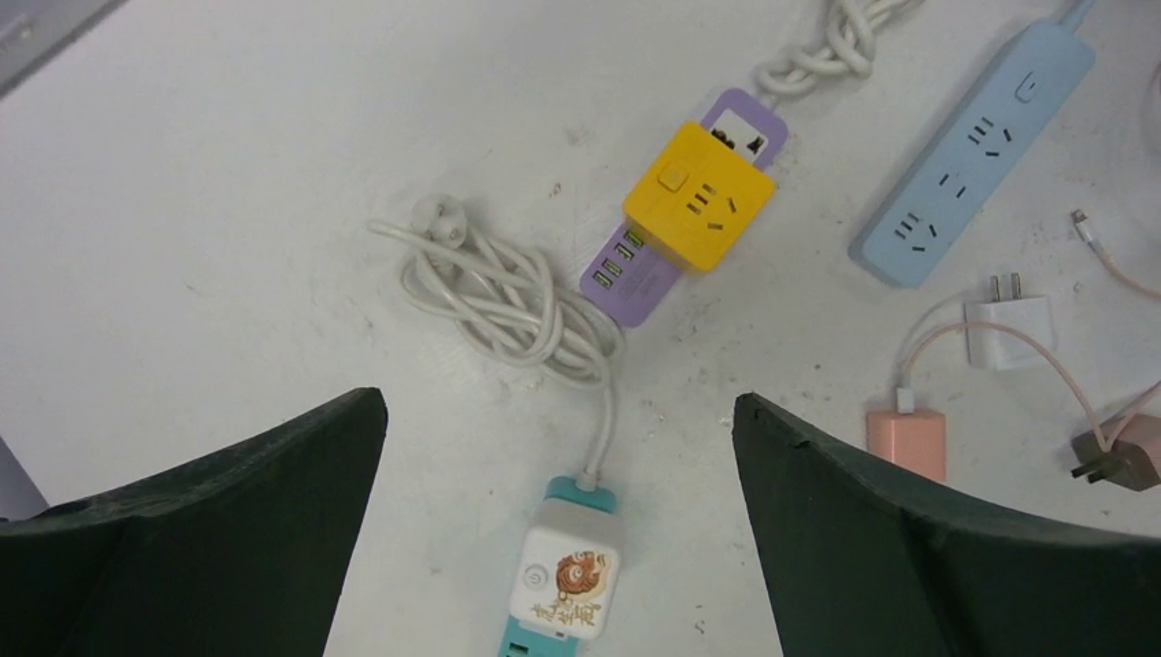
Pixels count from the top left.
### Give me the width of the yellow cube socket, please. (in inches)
I'd estimate 2.3 inches.

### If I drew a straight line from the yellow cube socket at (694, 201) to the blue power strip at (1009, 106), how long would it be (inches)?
Just about 8.4 inches.

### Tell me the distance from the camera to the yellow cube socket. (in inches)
It's 12.1 inches away.

